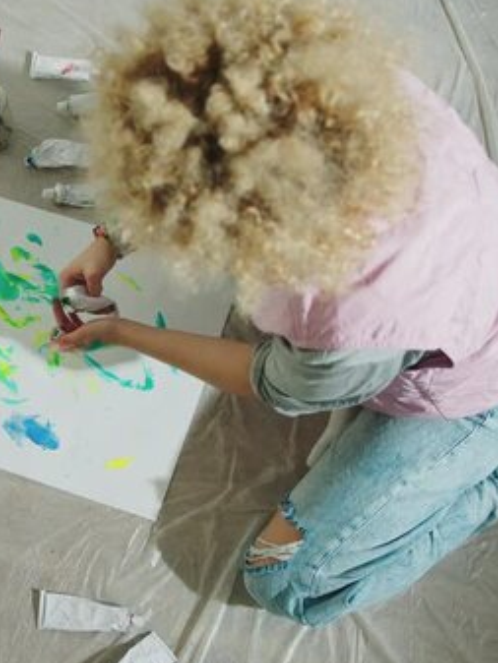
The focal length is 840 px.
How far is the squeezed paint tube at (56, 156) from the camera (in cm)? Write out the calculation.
Endpoints: (25, 158), (87, 158)
Physical span ≈ 8.2 cm
Apparent span = 87 - 25 = 62 px
Distance = focal length × physical span / apparent span = 840 × 8.2 / 62 = 111.1 cm
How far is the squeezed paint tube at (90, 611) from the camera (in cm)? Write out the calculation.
Endpoints: (35, 608), (146, 619)
Physical span ≈ 12.8 cm
Apparent span = √((146 - 35)² + (619 - 608)²) = 112 px
Distance = focal length × physical span / apparent span = 840 × 12.8 / 112 = 96.0 cm
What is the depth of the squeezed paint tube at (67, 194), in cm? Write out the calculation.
Endpoints: (41, 192), (93, 197)
Physical span ≈ 6.8 cm
Apparent span = √((93 - 41)² + (197 - 192)²) = 52 px
Distance = focal length × physical span / apparent span = 840 × 6.8 / 52 = 109.8 cm
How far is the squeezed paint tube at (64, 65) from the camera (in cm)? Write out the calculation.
Endpoints: (26, 65), (94, 70)
Physical span ≈ 9.5 cm
Apparent span = √((94 - 26)² + (70 - 65)²) = 68 px
Distance = focal length × physical span / apparent span = 840 × 9.5 / 68 = 117.4 cm
